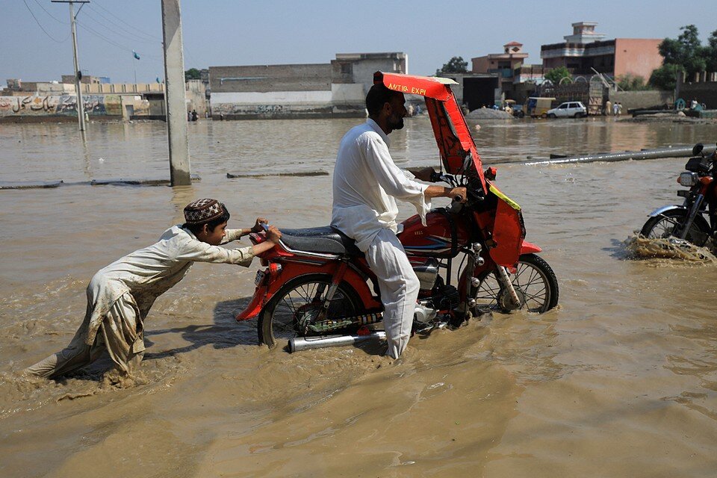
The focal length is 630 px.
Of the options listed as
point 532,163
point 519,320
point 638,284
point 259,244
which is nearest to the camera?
point 259,244

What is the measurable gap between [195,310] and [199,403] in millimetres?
1868

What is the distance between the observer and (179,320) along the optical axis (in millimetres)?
5242

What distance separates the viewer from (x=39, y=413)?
142 inches

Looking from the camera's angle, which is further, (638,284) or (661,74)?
(661,74)

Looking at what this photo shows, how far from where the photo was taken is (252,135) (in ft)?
111

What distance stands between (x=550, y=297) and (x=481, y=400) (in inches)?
69.3

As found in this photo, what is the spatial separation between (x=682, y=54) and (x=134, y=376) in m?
63.8

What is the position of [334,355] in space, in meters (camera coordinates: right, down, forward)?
(-0.16, 0.80, 4.30)

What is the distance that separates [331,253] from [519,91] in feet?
228

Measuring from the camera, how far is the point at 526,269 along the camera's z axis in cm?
507

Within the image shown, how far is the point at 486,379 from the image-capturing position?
379 cm

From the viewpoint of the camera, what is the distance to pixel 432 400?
3.54m

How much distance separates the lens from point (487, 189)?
4.42 metres

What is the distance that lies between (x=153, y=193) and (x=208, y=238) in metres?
7.91

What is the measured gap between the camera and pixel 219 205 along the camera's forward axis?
412cm

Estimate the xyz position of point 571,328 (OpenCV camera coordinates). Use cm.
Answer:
(159, 67, 467)

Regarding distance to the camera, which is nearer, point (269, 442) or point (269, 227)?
point (269, 442)

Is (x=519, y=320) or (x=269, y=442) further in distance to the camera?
(x=519, y=320)

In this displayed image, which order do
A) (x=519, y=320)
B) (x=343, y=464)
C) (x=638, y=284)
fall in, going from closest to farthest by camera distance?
1. (x=343, y=464)
2. (x=519, y=320)
3. (x=638, y=284)

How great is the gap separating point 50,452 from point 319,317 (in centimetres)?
186

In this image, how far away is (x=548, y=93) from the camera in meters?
58.8

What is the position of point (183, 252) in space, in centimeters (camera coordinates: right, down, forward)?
(-110, 9, 395)
